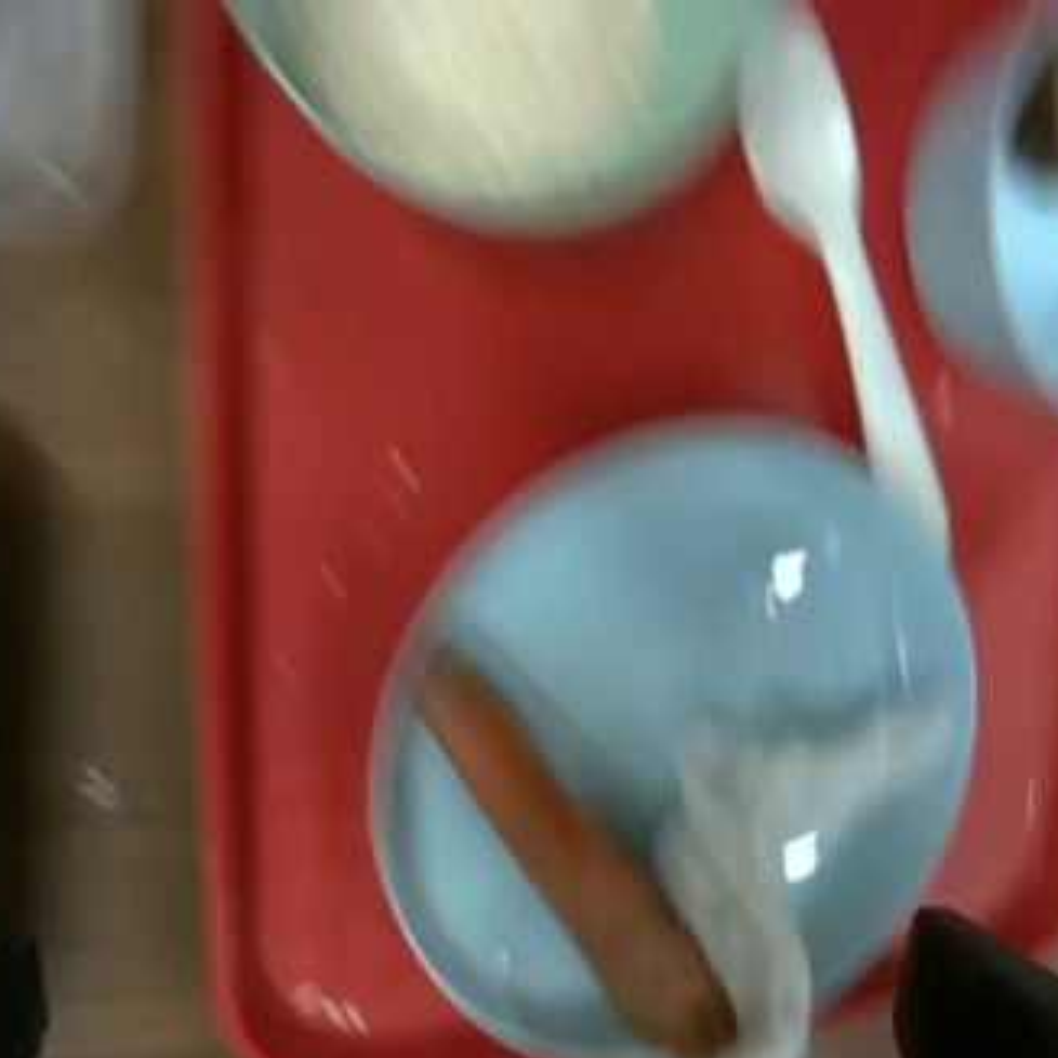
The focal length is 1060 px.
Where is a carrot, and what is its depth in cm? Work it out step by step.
Location: (559, 851)
Edges: (443, 659), (713, 1057)
Size in the image = sqrt((713 - 443)^2 + (1057 - 659)^2) = 481 px
True size: about 13.0 cm
Distance from the camera = focal length * true size / size in the image = 1060 * 13.0 / 481 = 28.6 cm
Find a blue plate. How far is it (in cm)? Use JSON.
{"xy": [673, 748], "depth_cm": 30.9}
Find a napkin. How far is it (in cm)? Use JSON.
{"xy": [754, 946], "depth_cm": 28.3}
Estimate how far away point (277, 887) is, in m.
0.28
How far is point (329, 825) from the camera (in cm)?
28.4
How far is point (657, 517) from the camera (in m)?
0.29
